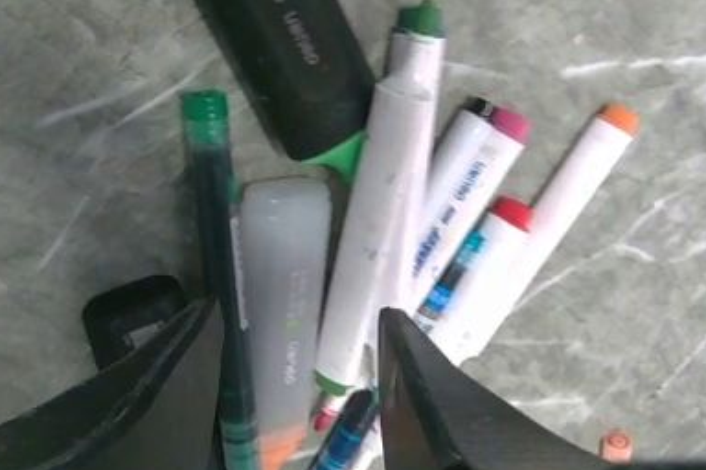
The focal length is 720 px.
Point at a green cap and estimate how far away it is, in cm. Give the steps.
Position in the image: (206, 107)
Edge pixels: (204, 90), (204, 144)
Size in pixels = 144 - 90 = 54 px
True size ~ 1.2 cm
Distance = focal length * true size / size in pixels = 720 * 1.2 / 54 = 16.0 cm
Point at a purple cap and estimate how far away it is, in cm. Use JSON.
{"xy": [508, 122], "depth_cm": 20.4}
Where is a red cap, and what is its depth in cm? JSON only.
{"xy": [512, 212], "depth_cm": 22.3}
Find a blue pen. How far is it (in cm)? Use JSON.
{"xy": [361, 410], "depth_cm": 23.0}
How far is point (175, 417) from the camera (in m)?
0.104
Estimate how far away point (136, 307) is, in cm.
16.9
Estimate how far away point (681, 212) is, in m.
0.283
